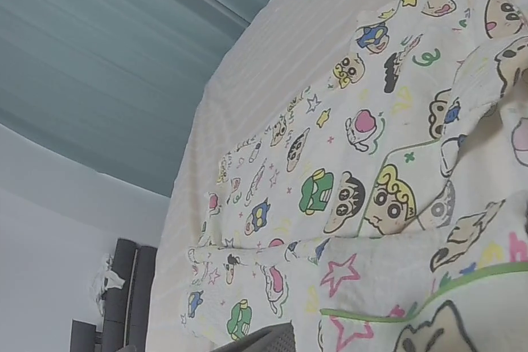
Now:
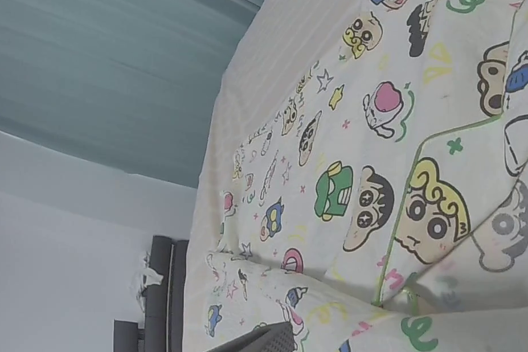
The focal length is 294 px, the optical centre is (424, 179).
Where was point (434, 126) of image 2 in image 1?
[397, 143]
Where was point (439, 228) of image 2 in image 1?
[395, 211]
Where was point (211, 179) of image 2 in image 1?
[190, 183]
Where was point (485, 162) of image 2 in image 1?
[428, 168]
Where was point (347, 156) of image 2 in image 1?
[329, 165]
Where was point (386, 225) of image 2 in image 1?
[358, 212]
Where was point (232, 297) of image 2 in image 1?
[214, 283]
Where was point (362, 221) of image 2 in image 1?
[340, 211]
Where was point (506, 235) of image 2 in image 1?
[439, 216]
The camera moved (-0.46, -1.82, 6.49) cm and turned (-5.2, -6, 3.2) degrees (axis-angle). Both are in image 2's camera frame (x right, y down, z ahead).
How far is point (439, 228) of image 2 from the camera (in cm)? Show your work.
In image 1: (395, 211)
Lens distortion: small
Corrected for the turn = (395, 211) rotated by (5.2, 6, -3.2) degrees = (427, 185)
Parallax in y = 185 - 228 = -43 px
Pixels from centre = 185 - 179 = 6 px
Depth = (focal length × move down - pixels from centre × move ahead) / parallax = (294 × (-1.82) - 6 × 6.49) / (-43) = (-535.08 - 38.94) / (-43) = -574.02 / (-43) = 13.3 cm
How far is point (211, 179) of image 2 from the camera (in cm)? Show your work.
In image 1: (190, 183)
Lens distortion: too large to triangulate
Depth by eye ≈ 61.6 cm
